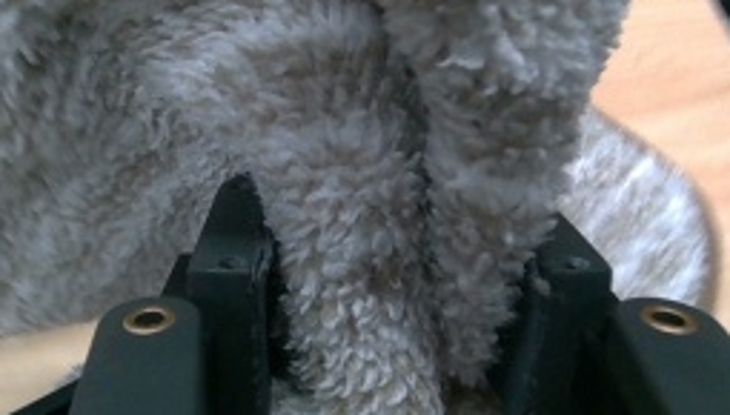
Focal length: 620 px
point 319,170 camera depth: 0.078 metres
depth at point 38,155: 0.085 metres
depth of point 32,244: 0.092 metres
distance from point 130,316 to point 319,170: 0.028 metres
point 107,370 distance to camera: 0.060 metres
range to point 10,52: 0.075 metres
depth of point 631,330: 0.071 metres
